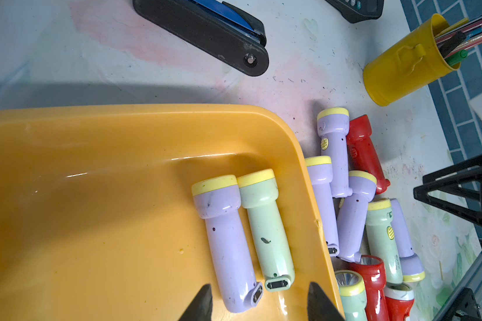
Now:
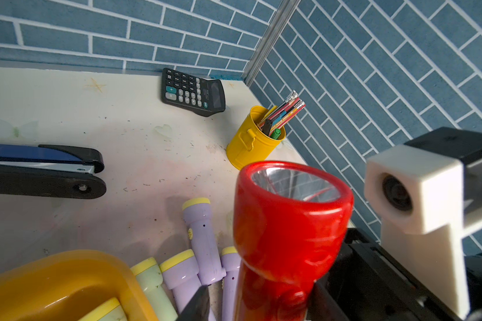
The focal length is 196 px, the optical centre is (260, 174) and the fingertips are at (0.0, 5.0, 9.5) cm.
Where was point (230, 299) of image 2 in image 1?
[352, 218]
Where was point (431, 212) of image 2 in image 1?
out of view
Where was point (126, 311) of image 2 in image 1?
[279, 184]
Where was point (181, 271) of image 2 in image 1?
[322, 173]
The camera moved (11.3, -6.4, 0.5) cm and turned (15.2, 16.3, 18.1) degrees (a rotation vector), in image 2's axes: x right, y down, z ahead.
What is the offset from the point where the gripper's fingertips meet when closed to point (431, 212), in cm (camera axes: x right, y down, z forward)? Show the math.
Match in image 1: out of view, so can't triangulate
Depth by eye ≈ 8.0 cm
Right of the camera = (x - centre x) · depth / focal length = (431 - 260) · 8.0 / 196 = 7.0 cm
Down from the camera = (y - centre y) · depth / focal length = (212 - 174) · 8.0 / 196 = 1.6 cm
From the fingertips = (right, down, depth) - fingertips = (7.0, 1.6, 8.0) - (0.0, 5.0, 9.5) = (7.0, -3.4, -1.5) cm
Would closing now pinch that exact spot? no
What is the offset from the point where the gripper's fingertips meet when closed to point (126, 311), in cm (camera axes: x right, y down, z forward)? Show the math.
Match in image 1: (279, 184)
Lens distortion: small
Without the rotation = (279, 184) rotated by (-15.2, -16.3, -18.1) degrees = (234, 240)
Parallax in x = 234 - 126 = 108 px
Pixels from centre = 234 - 260 = -26 px
Depth = (focal length · move right - pixels from centre · move ahead) / parallax = (196 · 11.3 - (-26) · 0.5) / 108 = (2214.8 - (-13)) / 108 = 2227.8 / 108 = 20.6 cm
Right of the camera ≈ -14.0 cm
Down from the camera ≈ 13.4 cm
From the fingertips = (right, down, depth) - fingertips = (-14.0, 13.4, 20.6) - (0.0, 5.0, 9.5) = (-14.0, 8.4, 11.1) cm
Would closing now pinch that exact spot? no
